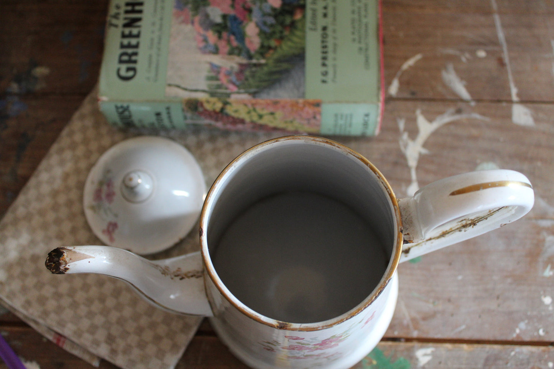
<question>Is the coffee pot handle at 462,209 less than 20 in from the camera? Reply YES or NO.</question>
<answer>YES</answer>
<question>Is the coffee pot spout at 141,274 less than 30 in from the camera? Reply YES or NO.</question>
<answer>YES</answer>
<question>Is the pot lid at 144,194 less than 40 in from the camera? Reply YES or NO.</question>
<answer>YES</answer>
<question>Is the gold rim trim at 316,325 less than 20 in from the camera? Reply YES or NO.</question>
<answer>YES</answer>
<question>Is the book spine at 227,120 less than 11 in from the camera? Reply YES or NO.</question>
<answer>NO</answer>
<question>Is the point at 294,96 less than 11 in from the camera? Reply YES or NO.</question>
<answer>NO</answer>
